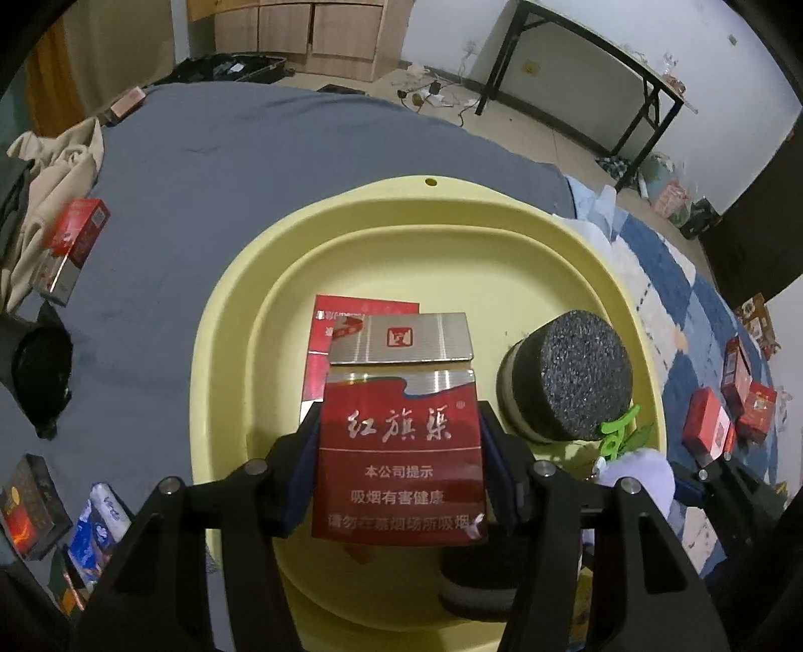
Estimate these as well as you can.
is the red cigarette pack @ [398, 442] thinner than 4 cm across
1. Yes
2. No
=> 2
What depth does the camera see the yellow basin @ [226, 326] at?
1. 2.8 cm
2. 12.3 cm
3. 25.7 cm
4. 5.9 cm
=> 2
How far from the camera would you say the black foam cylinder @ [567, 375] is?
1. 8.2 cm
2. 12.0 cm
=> 2
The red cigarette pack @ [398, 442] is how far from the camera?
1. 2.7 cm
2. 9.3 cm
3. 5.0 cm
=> 2
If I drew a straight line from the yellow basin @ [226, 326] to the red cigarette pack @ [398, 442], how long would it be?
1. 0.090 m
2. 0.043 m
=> 1
